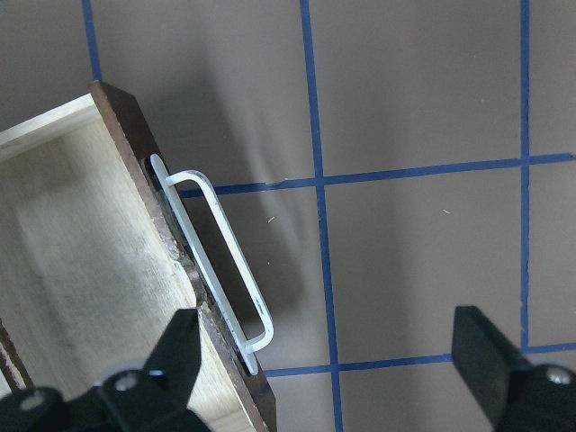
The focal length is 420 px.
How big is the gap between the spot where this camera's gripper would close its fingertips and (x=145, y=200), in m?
0.20

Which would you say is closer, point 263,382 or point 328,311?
point 263,382

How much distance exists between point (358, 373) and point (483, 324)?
437 millimetres

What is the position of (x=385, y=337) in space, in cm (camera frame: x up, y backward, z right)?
(-15.2, -52.2, 11.2)

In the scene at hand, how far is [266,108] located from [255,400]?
30.2 cm

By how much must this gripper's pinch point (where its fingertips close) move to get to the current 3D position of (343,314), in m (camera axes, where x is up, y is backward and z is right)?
(-0.084, -0.358, 0.048)

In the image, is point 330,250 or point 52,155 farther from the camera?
point 330,250

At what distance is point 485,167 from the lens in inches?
19.12

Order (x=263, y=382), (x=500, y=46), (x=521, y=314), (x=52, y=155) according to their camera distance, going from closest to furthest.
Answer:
1. (x=52, y=155)
2. (x=263, y=382)
3. (x=500, y=46)
4. (x=521, y=314)

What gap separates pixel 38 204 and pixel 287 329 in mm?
304

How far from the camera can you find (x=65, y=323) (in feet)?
1.27

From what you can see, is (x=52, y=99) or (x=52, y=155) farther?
(x=52, y=99)

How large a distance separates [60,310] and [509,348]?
389 mm

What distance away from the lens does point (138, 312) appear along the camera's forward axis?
15.23 inches

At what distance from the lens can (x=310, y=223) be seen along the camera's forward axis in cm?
49.8

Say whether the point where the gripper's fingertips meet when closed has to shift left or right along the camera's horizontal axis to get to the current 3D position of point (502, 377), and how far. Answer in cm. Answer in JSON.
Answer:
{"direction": "right", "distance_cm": 4.3}

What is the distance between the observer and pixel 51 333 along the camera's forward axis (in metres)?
0.39

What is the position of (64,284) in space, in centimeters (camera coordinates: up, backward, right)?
(-6.4, -38.2, -21.0)

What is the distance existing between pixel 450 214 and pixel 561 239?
0.14 m

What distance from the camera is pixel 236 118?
47.7 centimetres

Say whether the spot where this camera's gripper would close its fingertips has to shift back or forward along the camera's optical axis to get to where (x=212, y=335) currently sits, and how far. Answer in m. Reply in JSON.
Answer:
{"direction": "forward", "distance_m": 0.167}

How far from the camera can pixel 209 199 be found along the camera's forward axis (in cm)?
34.0

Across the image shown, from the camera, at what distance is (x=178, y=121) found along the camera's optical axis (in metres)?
0.48

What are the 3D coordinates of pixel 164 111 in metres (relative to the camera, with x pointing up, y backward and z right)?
(0.117, -0.475, -0.148)

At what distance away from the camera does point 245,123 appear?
478mm

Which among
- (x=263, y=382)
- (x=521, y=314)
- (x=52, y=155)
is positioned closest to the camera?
(x=52, y=155)

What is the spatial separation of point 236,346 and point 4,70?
1.323 ft
